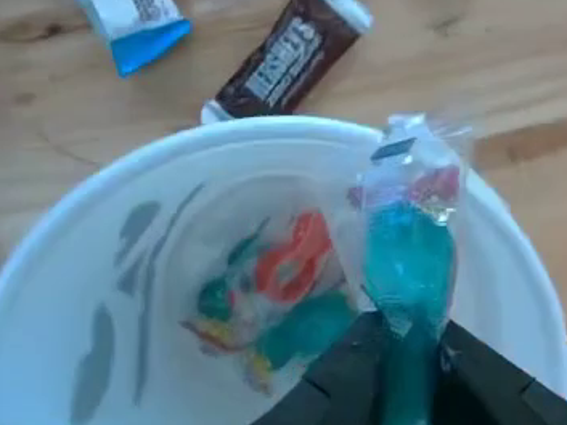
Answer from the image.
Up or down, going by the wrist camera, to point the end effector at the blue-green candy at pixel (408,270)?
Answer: Move the hand up.
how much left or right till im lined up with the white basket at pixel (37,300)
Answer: Roughly 9.4 cm to the left for the white basket at pixel (37,300).
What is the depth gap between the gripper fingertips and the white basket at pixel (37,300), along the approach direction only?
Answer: Approximately 2.4 cm.
